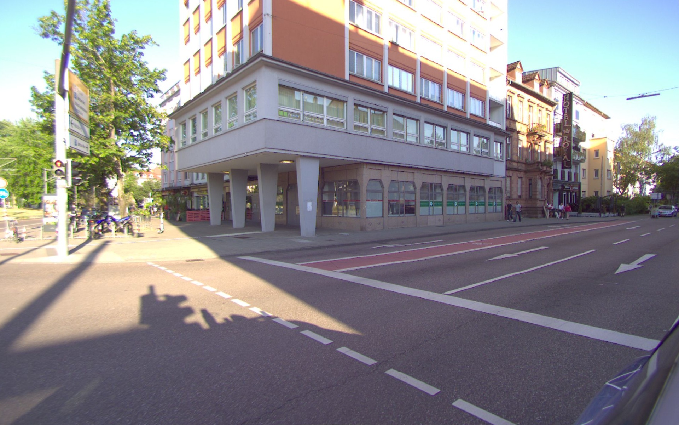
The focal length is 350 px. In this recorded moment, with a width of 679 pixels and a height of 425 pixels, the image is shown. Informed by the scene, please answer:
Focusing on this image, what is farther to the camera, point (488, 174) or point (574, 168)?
point (574, 168)

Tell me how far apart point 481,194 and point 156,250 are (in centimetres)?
2721

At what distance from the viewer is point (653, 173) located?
49.0 metres

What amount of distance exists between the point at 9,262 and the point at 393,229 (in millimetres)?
16904

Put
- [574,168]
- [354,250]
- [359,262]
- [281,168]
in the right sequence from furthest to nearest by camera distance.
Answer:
[574,168]
[281,168]
[354,250]
[359,262]

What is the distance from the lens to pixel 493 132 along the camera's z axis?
101 feet

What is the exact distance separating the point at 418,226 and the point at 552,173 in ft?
89.1

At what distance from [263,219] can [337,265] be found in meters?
12.8

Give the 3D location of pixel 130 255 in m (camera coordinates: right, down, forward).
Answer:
(-6.86, 1.51, 11.79)

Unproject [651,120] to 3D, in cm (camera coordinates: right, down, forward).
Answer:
(4772, -1267, 5283)

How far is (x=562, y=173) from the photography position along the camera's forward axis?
43.8m

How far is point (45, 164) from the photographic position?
189 ft

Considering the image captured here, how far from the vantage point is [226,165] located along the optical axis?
22964 millimetres

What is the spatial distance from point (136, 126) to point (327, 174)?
19.7 metres

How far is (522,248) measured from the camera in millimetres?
12852

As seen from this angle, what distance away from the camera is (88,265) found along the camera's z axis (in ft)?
33.1

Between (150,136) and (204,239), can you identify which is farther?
(150,136)

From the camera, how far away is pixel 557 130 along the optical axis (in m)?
42.1

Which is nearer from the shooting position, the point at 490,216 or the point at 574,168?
the point at 490,216

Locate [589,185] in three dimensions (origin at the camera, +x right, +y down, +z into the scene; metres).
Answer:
(37.25, -3.25, 51.33)

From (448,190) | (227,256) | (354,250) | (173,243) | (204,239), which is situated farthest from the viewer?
(448,190)

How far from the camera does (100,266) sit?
9733 mm

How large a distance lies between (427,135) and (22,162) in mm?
65617
